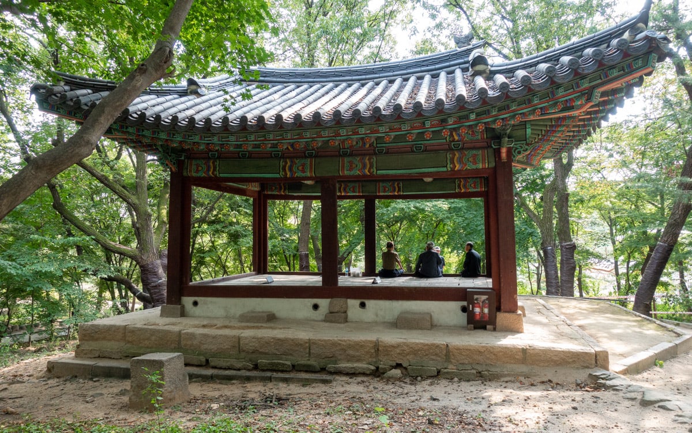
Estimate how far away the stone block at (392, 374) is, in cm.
581.6
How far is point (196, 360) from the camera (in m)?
6.578
